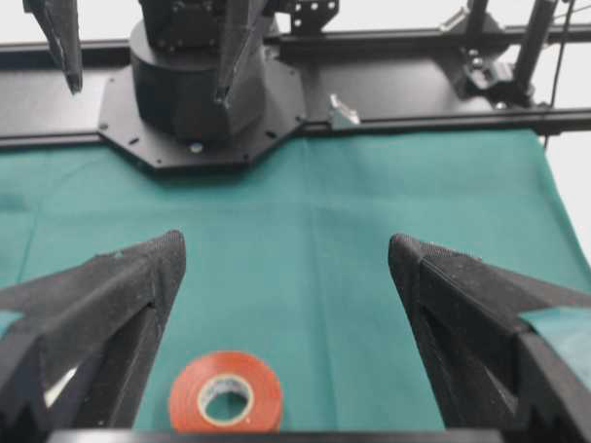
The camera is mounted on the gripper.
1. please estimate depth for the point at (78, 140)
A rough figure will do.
25 in
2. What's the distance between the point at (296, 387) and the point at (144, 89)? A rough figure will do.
13 in
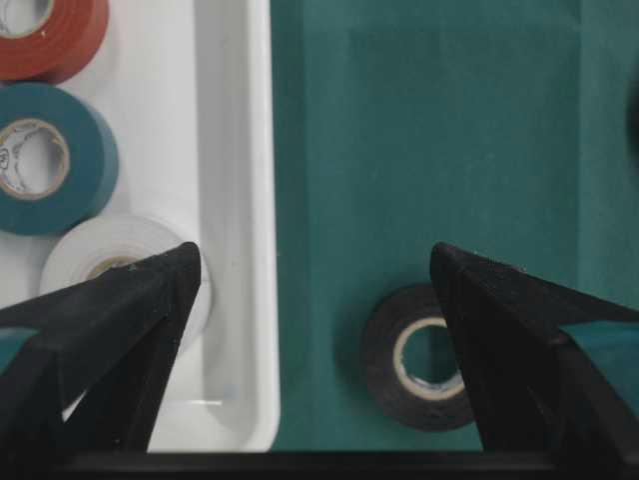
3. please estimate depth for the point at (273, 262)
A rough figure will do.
11 in
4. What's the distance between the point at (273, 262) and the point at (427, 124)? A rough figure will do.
4 in
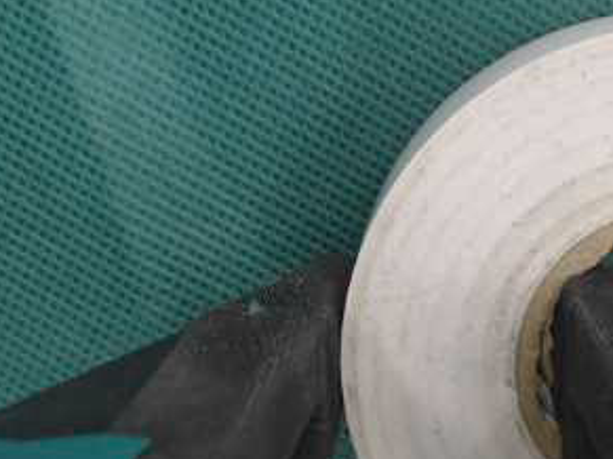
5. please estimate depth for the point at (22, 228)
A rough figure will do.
7 in
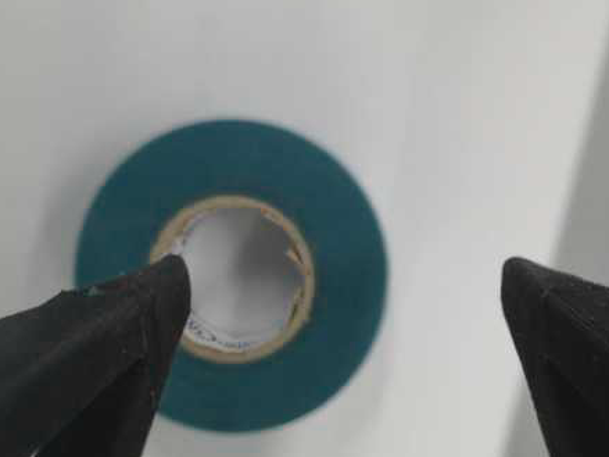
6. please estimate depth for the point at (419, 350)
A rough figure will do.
9 in
